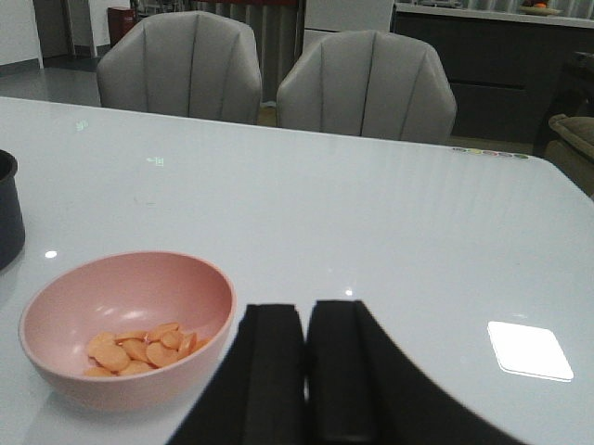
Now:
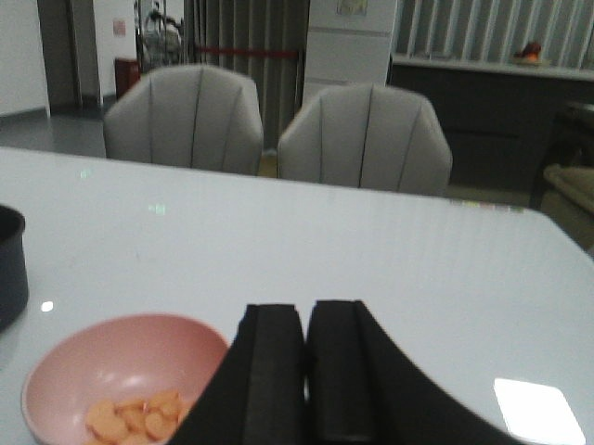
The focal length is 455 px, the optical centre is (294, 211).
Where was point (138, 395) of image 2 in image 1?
[139, 327]
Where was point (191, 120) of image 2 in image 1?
[188, 68]
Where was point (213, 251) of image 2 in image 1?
[212, 196]
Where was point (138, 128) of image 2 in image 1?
[133, 76]
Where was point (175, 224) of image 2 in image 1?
[173, 170]
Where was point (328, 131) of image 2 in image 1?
[328, 79]
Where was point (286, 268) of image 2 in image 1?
[285, 212]
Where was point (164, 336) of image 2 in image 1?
[163, 273]
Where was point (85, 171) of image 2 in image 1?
[80, 118]
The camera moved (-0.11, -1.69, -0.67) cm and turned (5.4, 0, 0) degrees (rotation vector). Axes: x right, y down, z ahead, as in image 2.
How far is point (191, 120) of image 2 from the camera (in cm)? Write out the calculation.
Same point in image 1: (188, 68)
Lens distortion: small
Without the rotation = (188, 68) rotated by (-5.4, 0, 0) degrees = (191, 114)
Shift in y = 114 - 120 = -6 px, too small to triangulate
Depth by eye: about 140.0 cm
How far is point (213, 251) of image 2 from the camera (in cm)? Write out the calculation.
Same point in image 1: (212, 196)
Lens distortion: small
Without the rotation = (212, 196) rotated by (-5.4, 0, 0) degrees = (212, 239)
Shift in y = 239 - 251 = -12 px
Pixels from centre = 239 - 211 = 28 px
Depth = (focal length * move down - pixels from centre * move ahead) / shift = (455 * (-1.69) - 28 * (-0.67)) / (-12) = (-768.95 - (-18.76)) / (-12) = -750.19 / (-12) = 62.5 cm
